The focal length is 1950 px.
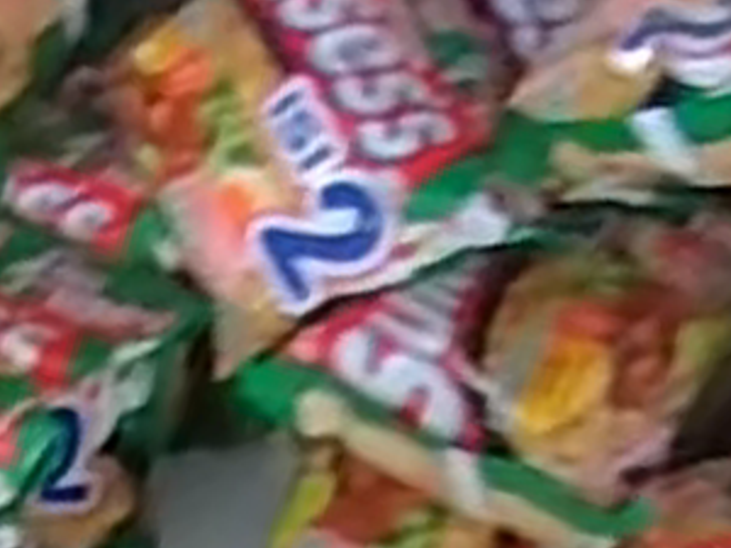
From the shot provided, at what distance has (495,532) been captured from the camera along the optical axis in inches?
22.77

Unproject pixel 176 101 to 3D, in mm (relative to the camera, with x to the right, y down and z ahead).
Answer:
(-59, -54, 609)

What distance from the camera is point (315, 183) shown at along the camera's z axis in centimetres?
58.0

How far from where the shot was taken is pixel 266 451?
659 mm

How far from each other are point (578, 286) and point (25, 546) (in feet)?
0.61

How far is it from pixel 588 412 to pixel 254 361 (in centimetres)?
10.9

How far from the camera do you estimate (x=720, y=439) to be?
23.12 inches

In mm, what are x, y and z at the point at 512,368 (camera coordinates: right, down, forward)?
(41, 27, 549)

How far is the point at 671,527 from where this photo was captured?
545 millimetres

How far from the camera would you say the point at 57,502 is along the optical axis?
0.59 m

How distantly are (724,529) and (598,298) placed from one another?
76 mm

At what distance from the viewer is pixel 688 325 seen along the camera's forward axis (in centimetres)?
56.5

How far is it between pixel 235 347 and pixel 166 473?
0.266 feet

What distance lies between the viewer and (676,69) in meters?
0.54

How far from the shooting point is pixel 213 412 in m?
0.66

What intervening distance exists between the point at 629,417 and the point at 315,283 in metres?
0.10

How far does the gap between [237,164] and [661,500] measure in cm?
16.0

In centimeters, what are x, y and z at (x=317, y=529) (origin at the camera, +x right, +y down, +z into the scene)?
(-1.4, 7.5, 57.3)
